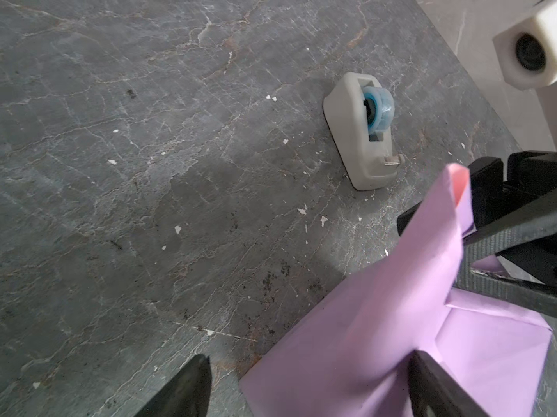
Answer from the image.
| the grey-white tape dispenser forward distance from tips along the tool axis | 0.229 meters |
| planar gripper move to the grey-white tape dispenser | right by 0.060 meters, up by 0.041 meters |
